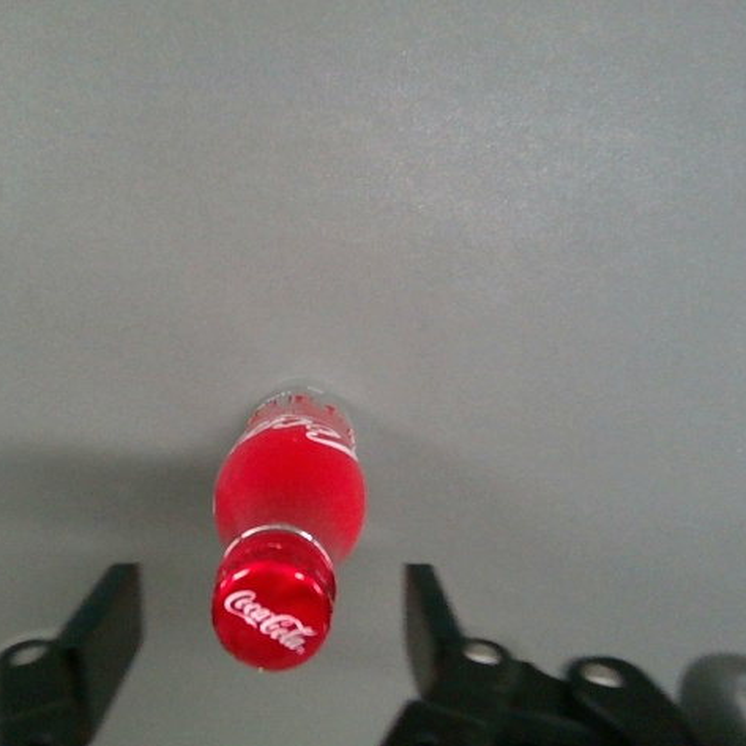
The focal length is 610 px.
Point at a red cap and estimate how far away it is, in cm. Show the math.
Location: (275, 590)
Edge pixels: (260, 668), (287, 528)
Apparent size = sqrt((287 - 260)**2 + (668 - 528)**2) = 143 px
Physical size ~ 2.7 cm
Distance = focal length * physical size / apparent size = 610 * 2.7 / 143 = 11.5 cm
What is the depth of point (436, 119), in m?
0.287
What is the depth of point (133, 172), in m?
0.291
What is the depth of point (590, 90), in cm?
28.5
